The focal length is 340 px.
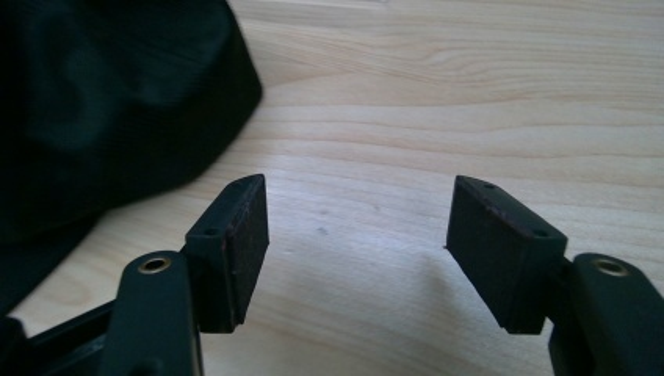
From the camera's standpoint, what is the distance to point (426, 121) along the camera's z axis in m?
0.149

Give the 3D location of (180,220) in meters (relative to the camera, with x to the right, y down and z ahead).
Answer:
(-0.059, 0.013, 0.133)

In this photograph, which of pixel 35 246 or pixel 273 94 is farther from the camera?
pixel 273 94

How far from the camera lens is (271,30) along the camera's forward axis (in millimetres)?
192

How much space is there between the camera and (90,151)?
0.110 meters

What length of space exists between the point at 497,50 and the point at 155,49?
0.154 metres

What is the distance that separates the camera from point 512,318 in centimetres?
7.4

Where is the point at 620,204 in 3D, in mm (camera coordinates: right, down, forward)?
(105, 6, 122)

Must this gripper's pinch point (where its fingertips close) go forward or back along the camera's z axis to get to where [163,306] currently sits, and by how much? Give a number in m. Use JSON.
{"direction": "back", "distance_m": 0.058}

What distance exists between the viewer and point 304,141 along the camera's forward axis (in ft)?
0.487

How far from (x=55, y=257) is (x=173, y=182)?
0.165 ft

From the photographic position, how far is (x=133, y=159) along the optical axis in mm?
120

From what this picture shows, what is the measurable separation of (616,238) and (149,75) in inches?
6.70

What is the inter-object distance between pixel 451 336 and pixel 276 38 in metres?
0.167

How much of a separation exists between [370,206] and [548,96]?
9.8 centimetres

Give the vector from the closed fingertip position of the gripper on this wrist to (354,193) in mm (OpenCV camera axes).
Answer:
(0, -4, 21)

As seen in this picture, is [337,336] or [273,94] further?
[273,94]

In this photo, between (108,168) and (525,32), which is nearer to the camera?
(108,168)

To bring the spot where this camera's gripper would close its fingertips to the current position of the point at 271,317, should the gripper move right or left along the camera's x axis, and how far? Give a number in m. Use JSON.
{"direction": "left", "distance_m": 0.028}

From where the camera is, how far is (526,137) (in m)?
0.141

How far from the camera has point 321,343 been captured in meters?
0.107

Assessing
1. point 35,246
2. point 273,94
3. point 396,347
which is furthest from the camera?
point 273,94

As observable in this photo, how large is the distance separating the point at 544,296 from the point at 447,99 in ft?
0.345

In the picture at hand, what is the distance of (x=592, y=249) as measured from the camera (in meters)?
0.115

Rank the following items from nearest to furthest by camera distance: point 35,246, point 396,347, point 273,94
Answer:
point 396,347
point 35,246
point 273,94

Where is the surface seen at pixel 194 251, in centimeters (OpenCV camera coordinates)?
(-2.8, 1.3, 6.9)

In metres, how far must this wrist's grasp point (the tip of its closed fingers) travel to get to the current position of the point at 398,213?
0.022
